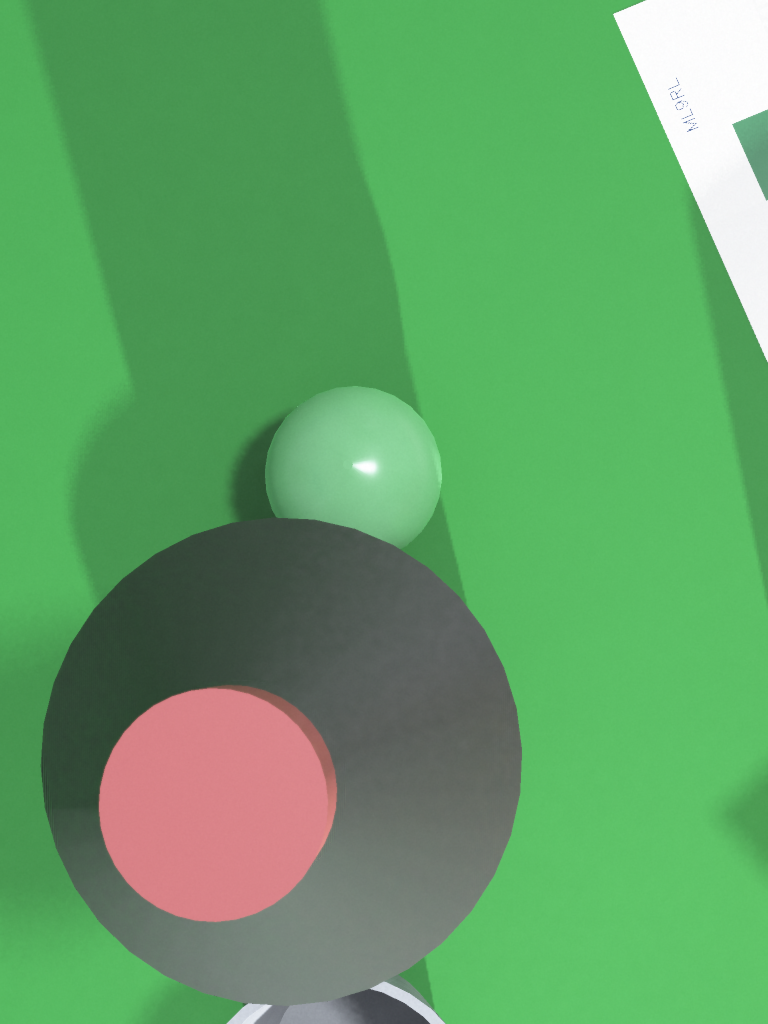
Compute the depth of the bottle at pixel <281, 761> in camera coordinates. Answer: 196 mm
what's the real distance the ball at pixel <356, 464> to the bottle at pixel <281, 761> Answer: 264 mm
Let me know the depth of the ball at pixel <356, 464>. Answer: 455 mm
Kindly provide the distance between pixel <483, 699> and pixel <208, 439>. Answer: 270 mm
